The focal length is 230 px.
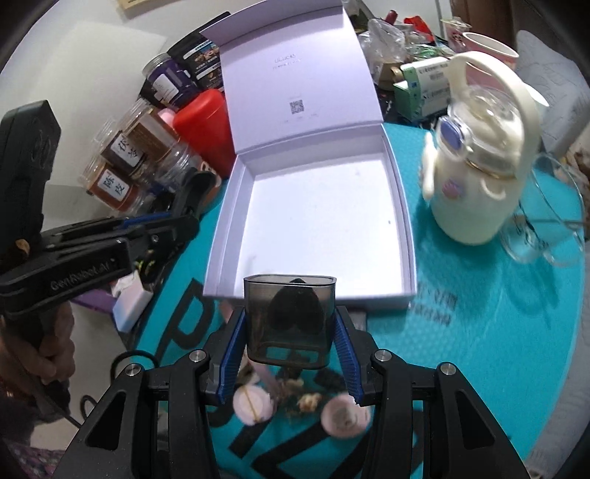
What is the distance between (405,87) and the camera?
24.8 centimetres

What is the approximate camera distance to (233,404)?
0.728ft

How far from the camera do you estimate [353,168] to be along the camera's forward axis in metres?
0.30

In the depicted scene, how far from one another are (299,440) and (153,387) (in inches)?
8.48

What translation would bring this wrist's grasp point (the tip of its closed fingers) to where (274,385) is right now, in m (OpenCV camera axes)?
(-0.018, 0.106, 0.083)

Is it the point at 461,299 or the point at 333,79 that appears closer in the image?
the point at 461,299

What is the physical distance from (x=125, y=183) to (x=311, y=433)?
45.8cm

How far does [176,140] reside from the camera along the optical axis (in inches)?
11.59

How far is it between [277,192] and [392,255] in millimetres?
189

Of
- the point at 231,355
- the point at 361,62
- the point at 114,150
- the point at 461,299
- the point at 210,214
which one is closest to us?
the point at 231,355

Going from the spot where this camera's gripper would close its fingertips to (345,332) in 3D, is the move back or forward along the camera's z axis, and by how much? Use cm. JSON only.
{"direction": "back", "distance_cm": 3.7}

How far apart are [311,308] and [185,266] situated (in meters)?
0.32

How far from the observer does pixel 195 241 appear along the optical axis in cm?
36.9

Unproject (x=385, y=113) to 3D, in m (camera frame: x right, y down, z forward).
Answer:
(0.173, -0.251, 0.331)

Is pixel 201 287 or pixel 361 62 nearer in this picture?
pixel 361 62

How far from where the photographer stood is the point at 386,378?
63 millimetres

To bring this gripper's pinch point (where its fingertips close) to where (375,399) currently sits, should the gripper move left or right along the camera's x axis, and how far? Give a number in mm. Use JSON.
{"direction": "right", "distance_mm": 28}

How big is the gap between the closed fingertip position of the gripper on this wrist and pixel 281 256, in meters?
0.16

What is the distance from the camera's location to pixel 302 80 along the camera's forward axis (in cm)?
25.1

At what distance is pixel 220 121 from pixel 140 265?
0.32 metres

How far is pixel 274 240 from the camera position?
300 millimetres

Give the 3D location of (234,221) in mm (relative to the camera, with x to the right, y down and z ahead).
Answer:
(-78, -42, 308)

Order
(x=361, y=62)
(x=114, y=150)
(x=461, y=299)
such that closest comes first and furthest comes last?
1. (x=461, y=299)
2. (x=361, y=62)
3. (x=114, y=150)

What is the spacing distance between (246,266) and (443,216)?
0.25 meters

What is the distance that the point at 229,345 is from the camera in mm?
85

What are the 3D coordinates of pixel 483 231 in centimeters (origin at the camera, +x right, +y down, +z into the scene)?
(19.0, -2.0, 16.4)

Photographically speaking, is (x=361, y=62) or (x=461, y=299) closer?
(x=461, y=299)
